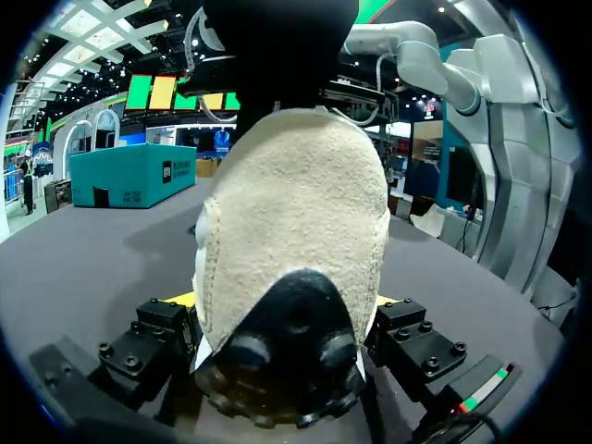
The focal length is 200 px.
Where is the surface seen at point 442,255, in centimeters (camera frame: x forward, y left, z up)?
(25.2, -25.7, -5.8)

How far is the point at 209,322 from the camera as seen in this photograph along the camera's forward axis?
5.5cm

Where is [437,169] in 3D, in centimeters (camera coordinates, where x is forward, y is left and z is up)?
(325.2, -318.9, 111.9)

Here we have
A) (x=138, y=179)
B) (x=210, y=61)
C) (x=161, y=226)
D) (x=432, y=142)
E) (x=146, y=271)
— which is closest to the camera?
(x=210, y=61)

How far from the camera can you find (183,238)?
24.0 centimetres

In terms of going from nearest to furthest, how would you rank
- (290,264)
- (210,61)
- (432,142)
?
(290,264) → (210,61) → (432,142)

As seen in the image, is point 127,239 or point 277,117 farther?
point 127,239

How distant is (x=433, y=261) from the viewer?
232mm

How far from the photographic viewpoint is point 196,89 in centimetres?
9.7

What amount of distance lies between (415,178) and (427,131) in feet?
3.88

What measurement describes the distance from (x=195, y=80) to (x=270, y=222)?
11.2 cm

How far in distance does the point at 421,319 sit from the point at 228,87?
0.542 feet

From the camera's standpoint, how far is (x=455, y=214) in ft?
2.78

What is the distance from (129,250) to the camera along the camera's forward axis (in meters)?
0.18

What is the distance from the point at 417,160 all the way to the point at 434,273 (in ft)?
15.63

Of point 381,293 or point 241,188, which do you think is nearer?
point 241,188

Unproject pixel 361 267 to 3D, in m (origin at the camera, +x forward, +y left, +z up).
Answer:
(0.059, -0.023, -0.015)

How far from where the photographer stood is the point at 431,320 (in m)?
0.12

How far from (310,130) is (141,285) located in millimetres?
182

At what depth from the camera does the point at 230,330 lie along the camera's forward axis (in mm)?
53

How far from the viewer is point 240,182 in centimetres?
6.2

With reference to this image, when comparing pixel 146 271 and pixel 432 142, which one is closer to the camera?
pixel 146 271

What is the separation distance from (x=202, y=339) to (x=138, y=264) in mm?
149
